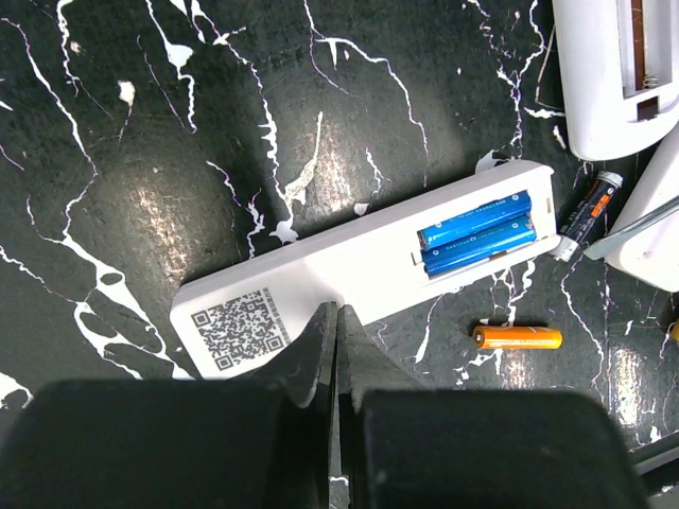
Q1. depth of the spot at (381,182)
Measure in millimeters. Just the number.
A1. 163

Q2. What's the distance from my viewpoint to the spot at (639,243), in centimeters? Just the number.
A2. 17.9

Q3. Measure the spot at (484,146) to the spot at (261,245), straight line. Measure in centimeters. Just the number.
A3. 9.8

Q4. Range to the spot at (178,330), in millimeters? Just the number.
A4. 142

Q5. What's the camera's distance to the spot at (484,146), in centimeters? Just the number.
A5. 16.8

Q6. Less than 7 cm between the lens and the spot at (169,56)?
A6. no

